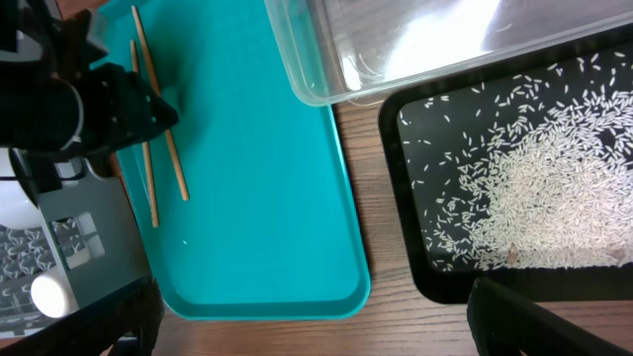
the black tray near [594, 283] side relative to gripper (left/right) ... right
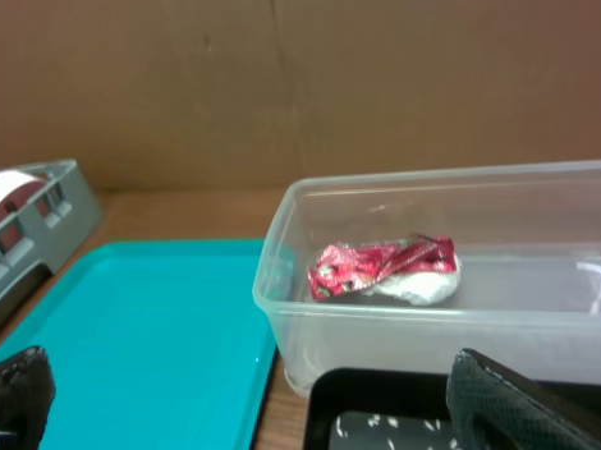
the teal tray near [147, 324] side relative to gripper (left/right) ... left
